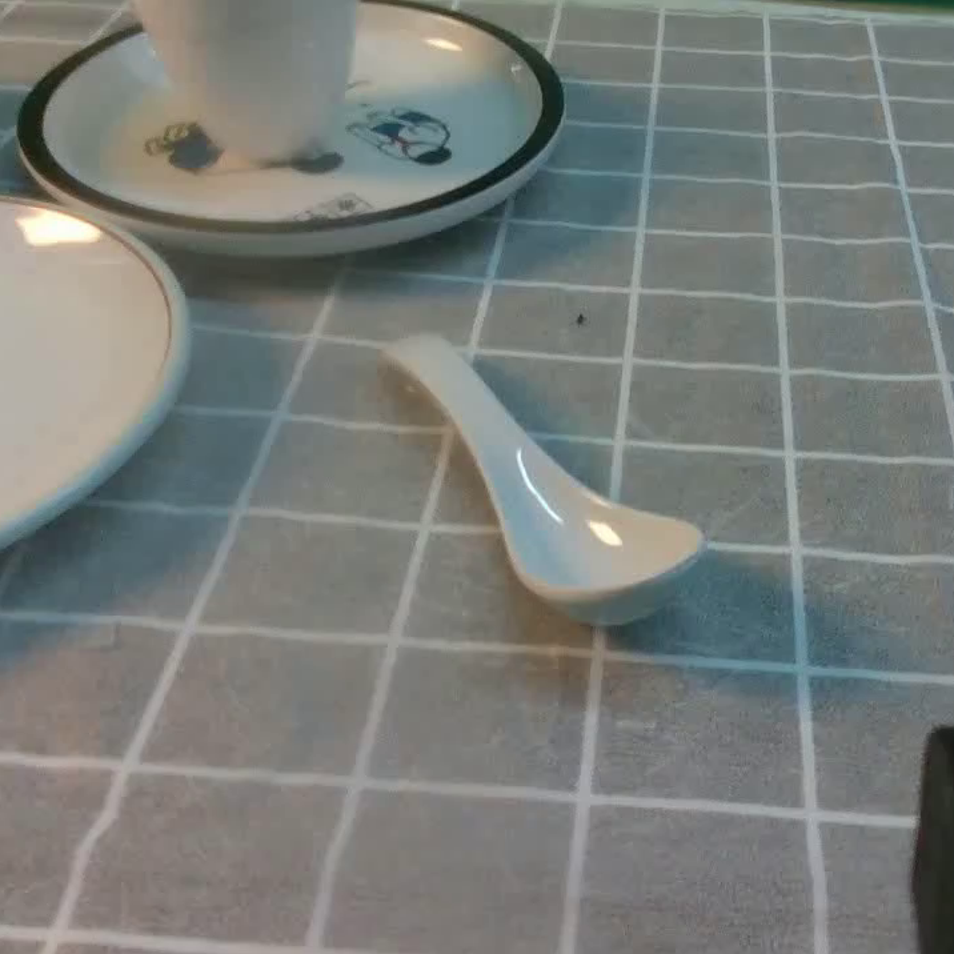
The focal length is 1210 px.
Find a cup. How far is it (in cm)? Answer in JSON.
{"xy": [256, 52], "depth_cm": 39.4}
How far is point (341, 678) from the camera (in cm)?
27.6
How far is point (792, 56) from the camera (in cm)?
53.8
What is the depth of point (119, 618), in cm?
28.6
